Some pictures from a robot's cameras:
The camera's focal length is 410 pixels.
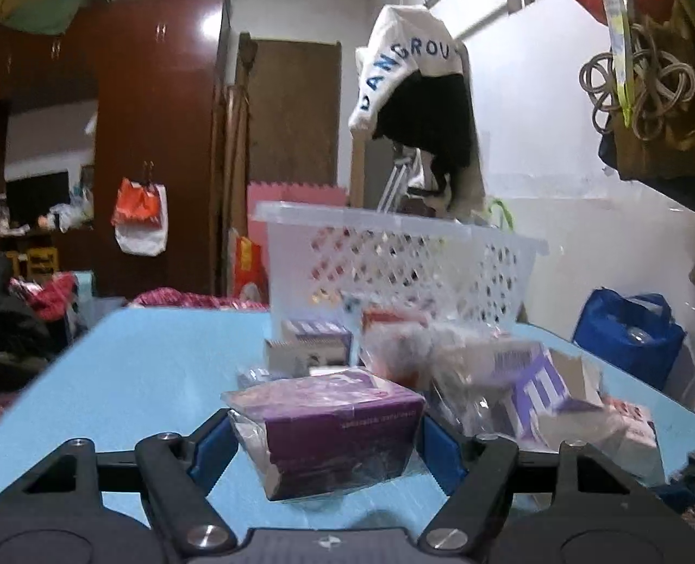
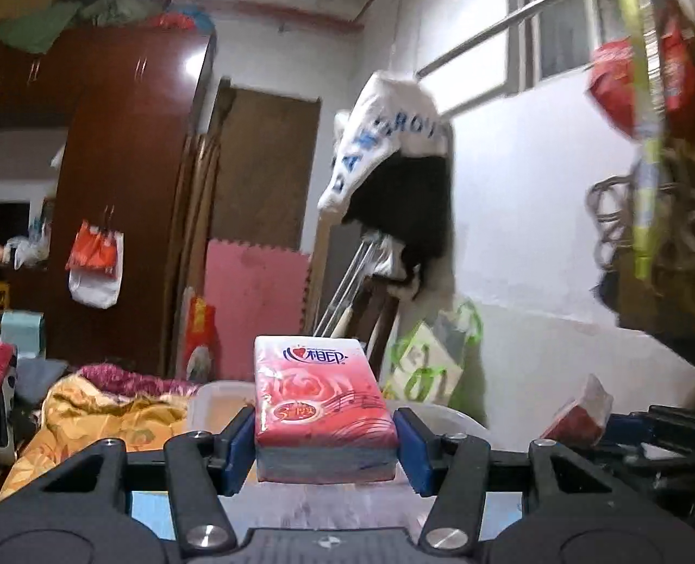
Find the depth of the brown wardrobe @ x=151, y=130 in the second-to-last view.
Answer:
219.7cm
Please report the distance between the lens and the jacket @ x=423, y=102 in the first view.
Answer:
139.4cm
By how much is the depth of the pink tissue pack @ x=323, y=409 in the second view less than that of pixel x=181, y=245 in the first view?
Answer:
223.1cm
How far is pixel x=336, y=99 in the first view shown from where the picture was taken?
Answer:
290.9cm
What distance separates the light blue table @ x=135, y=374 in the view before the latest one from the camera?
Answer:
27.6cm
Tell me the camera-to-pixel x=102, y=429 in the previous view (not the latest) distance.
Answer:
19.9cm
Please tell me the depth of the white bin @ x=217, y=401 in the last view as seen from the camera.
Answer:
35.3cm
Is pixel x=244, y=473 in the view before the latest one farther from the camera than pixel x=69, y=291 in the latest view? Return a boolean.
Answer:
false
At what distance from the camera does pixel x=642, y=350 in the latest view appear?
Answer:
65.9cm
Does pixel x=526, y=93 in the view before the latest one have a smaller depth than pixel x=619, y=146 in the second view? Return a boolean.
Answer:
false
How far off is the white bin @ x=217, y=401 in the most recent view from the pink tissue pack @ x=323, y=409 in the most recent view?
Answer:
25.0cm
